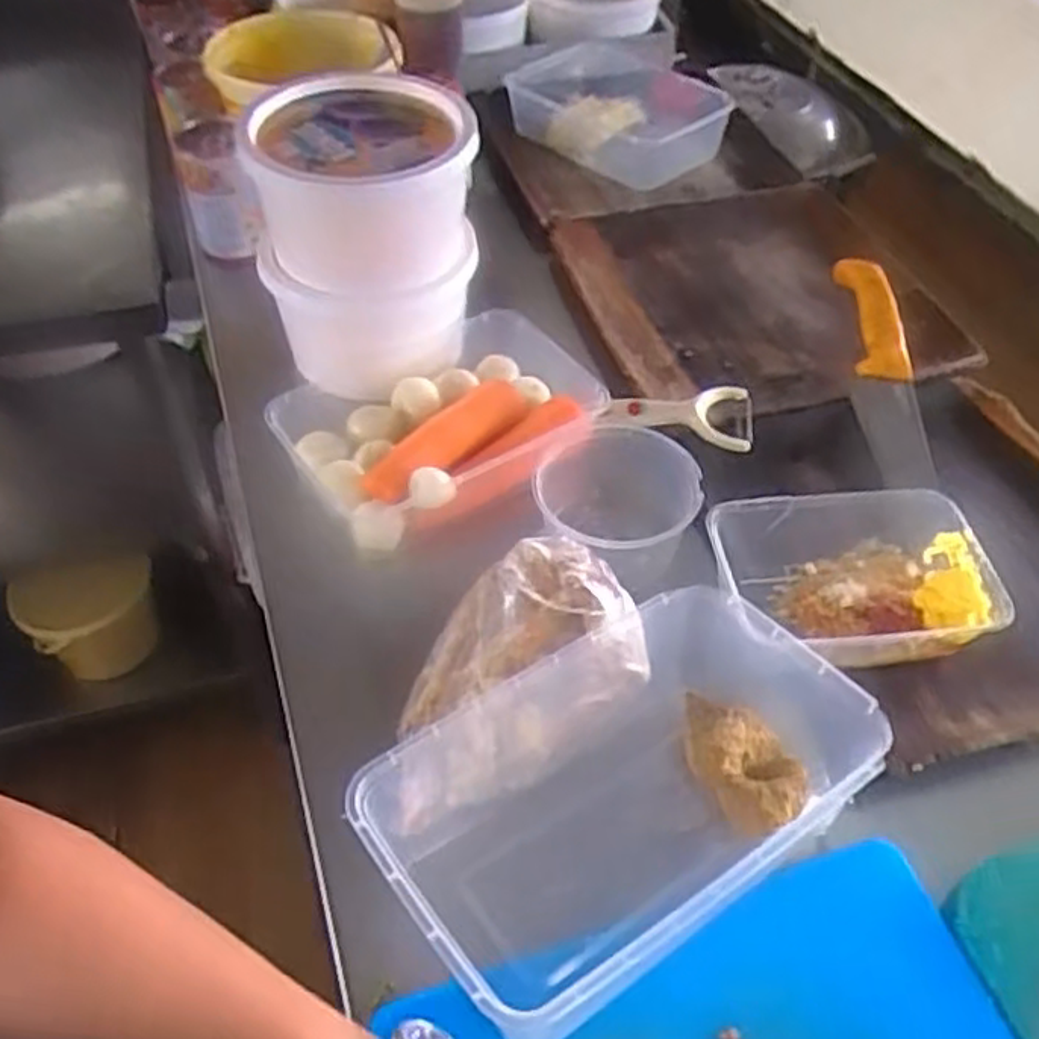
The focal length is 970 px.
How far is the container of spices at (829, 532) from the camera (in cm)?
63.7
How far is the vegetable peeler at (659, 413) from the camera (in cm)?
77.7
